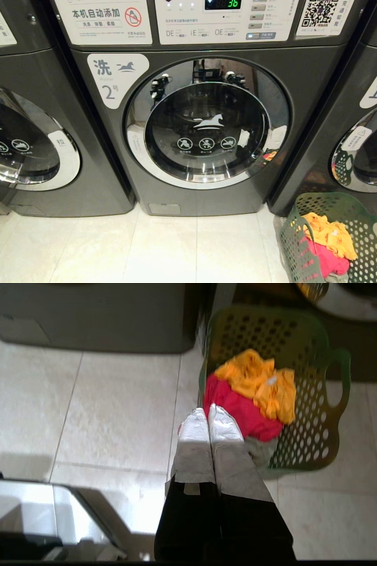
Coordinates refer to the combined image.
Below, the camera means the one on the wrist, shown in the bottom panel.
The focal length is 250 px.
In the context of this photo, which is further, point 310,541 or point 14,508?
point 310,541

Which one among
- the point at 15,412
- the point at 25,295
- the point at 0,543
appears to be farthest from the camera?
the point at 15,412

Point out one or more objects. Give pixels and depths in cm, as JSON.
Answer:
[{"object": "red garment", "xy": [248, 416], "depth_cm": 67.4}, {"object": "laundry basket", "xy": [310, 439], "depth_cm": 59.8}]

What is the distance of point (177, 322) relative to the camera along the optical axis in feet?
2.409

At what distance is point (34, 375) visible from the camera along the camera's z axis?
839 mm

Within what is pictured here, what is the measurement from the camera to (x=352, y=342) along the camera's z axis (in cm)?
69.9

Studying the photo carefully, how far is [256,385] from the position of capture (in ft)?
2.253

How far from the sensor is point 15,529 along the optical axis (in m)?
0.453

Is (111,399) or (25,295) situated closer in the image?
(25,295)

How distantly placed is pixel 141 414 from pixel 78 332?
1.037 feet

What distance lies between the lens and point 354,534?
0.747m

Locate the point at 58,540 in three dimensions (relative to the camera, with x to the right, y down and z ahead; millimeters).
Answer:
(-237, 210, 454)

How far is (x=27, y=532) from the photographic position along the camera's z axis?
1.486 feet

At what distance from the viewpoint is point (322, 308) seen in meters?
0.594

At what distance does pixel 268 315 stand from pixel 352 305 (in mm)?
182

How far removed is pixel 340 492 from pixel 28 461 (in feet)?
3.117

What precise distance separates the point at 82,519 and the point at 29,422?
0.467 meters

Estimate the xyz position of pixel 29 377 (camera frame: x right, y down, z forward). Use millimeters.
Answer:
(-529, -156, 834)
